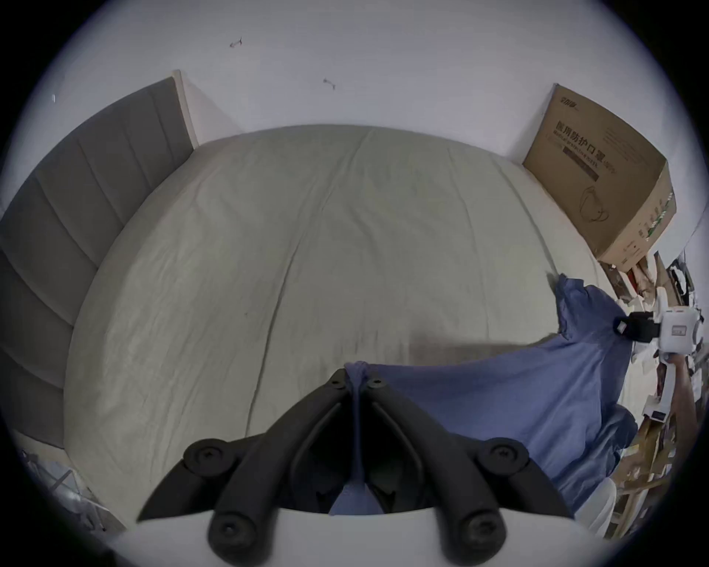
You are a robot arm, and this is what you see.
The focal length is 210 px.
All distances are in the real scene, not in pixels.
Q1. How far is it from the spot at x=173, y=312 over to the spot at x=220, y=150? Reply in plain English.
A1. That's roughly 61.6cm.

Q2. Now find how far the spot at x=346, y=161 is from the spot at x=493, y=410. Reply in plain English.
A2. 54.5cm or so.

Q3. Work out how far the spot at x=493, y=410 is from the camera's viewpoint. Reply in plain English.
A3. Approximately 18.0cm.

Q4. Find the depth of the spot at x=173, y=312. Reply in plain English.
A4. I'd estimate 22.4cm.

